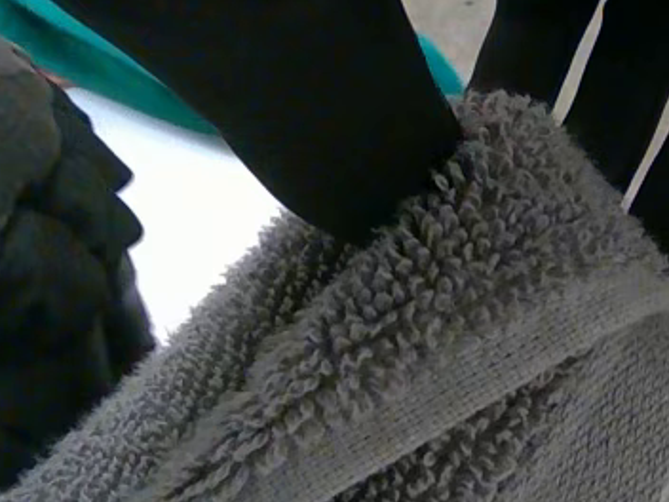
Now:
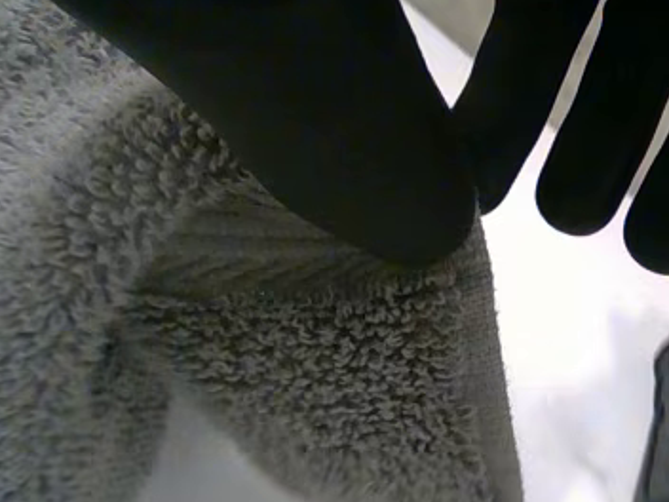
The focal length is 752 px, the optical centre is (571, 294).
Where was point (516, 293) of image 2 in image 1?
out of view
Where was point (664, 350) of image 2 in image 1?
out of view
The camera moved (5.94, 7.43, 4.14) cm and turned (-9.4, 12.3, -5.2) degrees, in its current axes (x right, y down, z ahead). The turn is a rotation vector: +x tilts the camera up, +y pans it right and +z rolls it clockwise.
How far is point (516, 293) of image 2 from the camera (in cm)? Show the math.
In image 1: out of view, so can't triangulate
Depth ≈ 41.8 cm
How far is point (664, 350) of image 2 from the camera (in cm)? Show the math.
In image 1: out of view, so can't triangulate
Depth ≈ 45.9 cm
